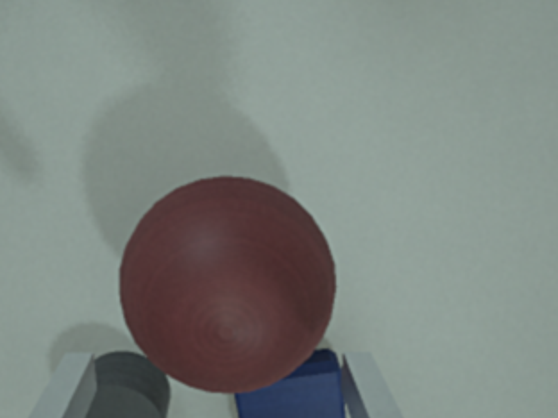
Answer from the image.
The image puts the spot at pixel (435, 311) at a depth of 7 in.
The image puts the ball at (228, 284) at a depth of 5 in.
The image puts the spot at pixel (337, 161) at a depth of 7 in.
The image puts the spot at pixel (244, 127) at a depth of 7 in.
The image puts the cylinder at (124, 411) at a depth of 6 in.
